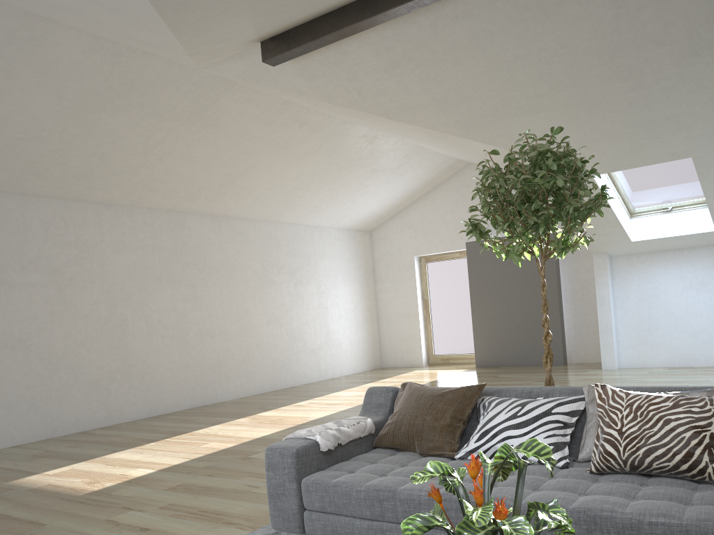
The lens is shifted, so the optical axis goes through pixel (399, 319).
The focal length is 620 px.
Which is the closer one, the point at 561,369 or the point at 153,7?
the point at 153,7

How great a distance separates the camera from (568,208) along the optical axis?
3.06 meters

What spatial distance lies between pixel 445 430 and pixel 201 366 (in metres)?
6.64

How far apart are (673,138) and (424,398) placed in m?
4.73

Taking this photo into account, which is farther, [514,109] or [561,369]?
[561,369]

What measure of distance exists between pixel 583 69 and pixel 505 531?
208 inches

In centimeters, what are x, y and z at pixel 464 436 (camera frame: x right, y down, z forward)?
(32, 59, 308)

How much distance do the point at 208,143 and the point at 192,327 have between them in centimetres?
266

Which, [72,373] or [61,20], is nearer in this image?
[61,20]

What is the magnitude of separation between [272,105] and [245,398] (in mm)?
4331

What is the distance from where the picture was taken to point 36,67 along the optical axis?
5369 mm

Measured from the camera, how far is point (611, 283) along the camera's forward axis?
29.9ft

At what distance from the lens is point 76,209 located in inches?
294

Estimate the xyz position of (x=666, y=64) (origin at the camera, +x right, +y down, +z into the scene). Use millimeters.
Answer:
(2303, -2201, 5350)

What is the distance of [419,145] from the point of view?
31.6ft

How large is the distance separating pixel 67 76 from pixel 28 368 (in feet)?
10.6

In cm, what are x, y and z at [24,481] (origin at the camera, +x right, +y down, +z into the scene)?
(-301, 131, 495)

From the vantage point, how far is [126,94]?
20.1 ft

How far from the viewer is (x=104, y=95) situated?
6016 millimetres

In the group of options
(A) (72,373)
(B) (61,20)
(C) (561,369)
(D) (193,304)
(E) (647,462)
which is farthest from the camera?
(C) (561,369)

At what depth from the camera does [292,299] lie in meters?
10.5

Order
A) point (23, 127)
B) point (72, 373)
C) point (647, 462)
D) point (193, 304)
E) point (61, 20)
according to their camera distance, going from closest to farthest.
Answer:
point (647, 462), point (61, 20), point (23, 127), point (72, 373), point (193, 304)

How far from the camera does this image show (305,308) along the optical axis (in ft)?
35.3
